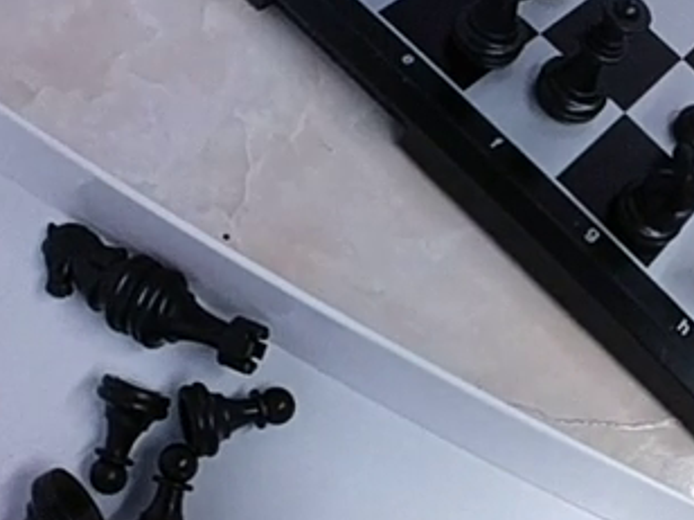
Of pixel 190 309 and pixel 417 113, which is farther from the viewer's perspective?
pixel 417 113

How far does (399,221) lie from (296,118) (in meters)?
0.039

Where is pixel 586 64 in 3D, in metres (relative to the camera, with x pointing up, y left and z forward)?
(0.047, -0.056, 0.179)

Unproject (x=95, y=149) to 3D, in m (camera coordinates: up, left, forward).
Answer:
(0.027, 0.064, 0.195)

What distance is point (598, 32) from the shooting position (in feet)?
0.555

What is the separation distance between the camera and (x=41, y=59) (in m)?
0.202

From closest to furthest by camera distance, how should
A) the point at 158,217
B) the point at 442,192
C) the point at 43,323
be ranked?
1. the point at 158,217
2. the point at 43,323
3. the point at 442,192

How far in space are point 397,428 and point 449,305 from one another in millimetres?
34

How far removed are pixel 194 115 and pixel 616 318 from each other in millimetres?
116

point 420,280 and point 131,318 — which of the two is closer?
point 131,318

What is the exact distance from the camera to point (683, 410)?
0.181 meters

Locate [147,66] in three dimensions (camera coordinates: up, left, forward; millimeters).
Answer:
(51, 54, 205)

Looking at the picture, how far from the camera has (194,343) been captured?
6.60 inches

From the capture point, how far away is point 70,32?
0.678 feet

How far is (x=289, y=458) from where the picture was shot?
0.560ft

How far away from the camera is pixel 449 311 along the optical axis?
0.190m

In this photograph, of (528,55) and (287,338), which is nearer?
(287,338)

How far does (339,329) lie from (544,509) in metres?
0.067

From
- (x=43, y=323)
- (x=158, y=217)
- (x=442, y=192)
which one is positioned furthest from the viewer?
(x=442, y=192)

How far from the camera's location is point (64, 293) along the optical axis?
0.571ft

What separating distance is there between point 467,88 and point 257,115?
0.054 meters

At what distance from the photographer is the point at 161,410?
0.534ft
